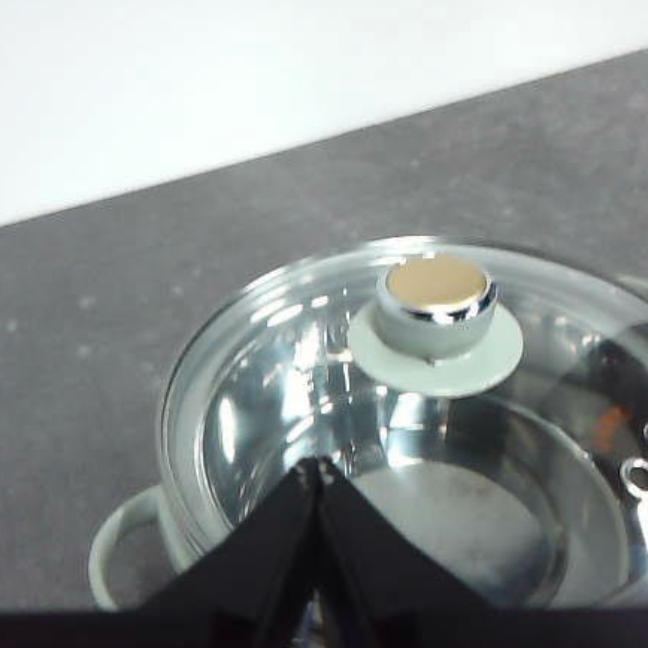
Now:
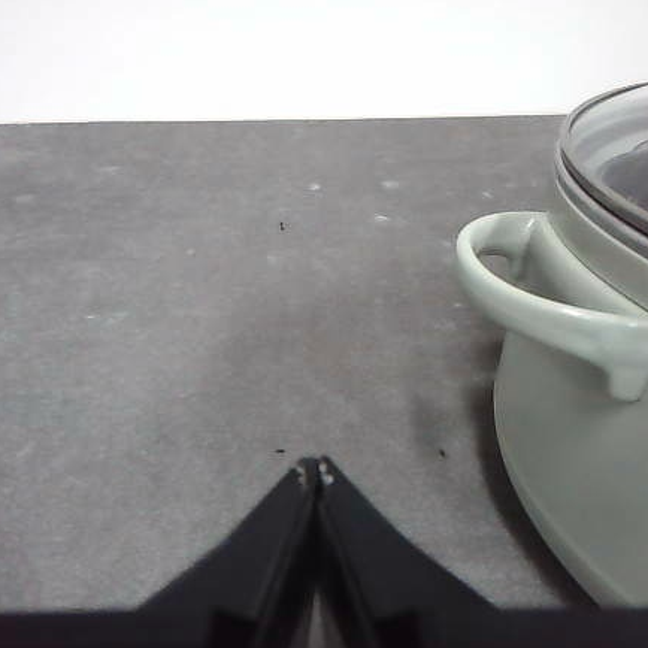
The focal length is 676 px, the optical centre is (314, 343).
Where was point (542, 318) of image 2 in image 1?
hidden
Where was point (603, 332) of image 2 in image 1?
hidden
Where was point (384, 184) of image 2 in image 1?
[80, 304]
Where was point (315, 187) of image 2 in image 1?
[12, 328]
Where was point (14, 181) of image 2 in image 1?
out of view
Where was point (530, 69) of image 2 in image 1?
[190, 132]
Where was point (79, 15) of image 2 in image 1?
out of view
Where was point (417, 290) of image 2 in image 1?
[127, 437]
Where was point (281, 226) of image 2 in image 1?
out of view
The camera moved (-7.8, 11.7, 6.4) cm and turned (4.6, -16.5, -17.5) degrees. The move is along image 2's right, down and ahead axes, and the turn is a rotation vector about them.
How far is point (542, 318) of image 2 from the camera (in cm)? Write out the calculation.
Same point in image 1: hidden, so can't triangulate
Depth ≈ 17.4 cm
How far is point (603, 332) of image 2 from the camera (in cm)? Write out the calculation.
Same point in image 1: hidden, so can't triangulate
Depth ≈ 16.9 cm
